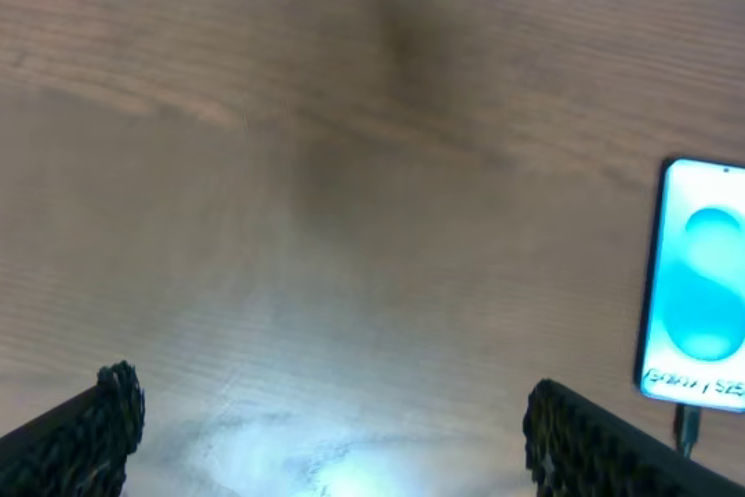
The gripper's remaining advance to be level with the phone at (x=704, y=315) is 17.1 centimeters.
The side of the gripper that the phone at (x=704, y=315) is on is the right.
